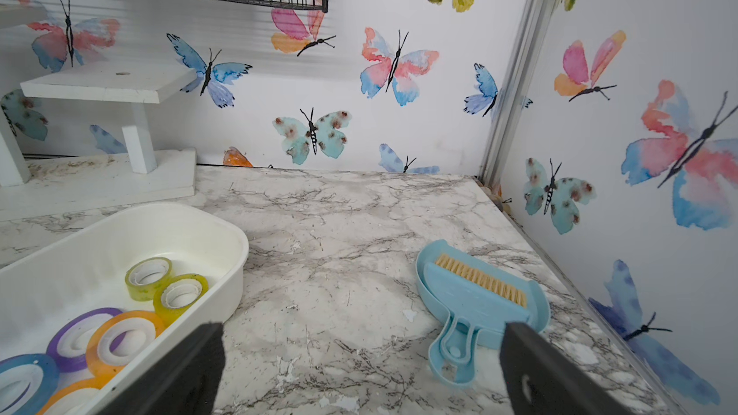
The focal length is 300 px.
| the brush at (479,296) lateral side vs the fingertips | Right |
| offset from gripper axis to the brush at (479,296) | Right by 0.134 metres, down by 0.169 metres |
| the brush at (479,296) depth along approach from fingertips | 0.173 metres |
